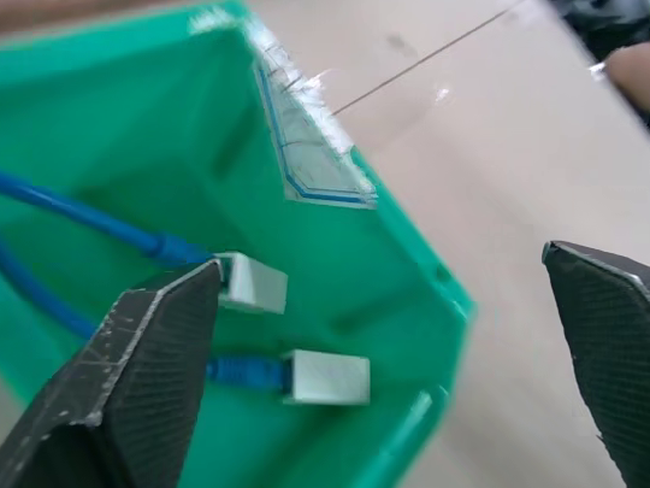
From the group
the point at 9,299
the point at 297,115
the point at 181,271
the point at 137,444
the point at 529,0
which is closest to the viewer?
the point at 137,444

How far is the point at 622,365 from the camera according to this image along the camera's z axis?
0.072 metres

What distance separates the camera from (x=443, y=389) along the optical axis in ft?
0.604

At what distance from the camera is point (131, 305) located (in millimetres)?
72

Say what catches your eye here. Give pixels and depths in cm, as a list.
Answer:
- white coupler [254, 282]: 19.4 cm

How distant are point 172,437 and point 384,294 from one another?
0.397 ft

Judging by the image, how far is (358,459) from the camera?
16.5cm

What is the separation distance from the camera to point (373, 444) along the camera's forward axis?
170 mm

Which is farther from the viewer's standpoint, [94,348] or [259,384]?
[259,384]

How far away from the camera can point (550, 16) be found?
1.724ft

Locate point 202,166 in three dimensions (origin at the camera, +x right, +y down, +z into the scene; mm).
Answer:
(-54, -34, 212)

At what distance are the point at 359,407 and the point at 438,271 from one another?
7.1 cm

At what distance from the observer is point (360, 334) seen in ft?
0.663

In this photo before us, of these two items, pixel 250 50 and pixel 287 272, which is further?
pixel 287 272

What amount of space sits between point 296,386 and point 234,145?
3.93 inches

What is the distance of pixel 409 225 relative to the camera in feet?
0.564

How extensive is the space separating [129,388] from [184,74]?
14.7cm

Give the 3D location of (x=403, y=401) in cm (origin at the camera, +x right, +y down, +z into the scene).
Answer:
(3.1, 6.2, 18.5)
